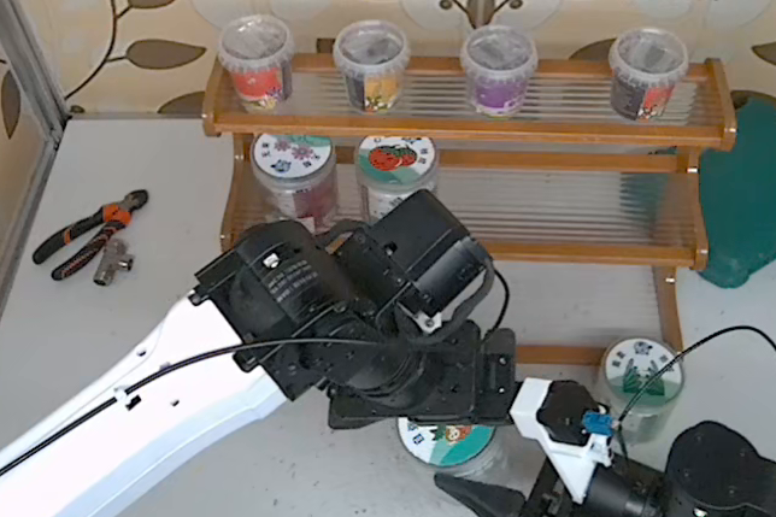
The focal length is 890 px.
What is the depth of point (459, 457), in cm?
65.4
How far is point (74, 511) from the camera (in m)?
0.41
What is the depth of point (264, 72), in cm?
79.5
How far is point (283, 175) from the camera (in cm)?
86.1
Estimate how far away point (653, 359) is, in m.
0.90
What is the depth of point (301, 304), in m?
0.44
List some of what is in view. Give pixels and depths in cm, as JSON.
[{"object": "green plastic tool case", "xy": [766, 191], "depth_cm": 76.4}]
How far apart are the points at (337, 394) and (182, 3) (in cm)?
68.0
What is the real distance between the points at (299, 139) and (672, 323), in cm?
46.0
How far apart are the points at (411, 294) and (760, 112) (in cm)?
83.4
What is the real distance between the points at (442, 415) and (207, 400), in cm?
19.9
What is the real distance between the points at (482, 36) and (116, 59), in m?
0.60
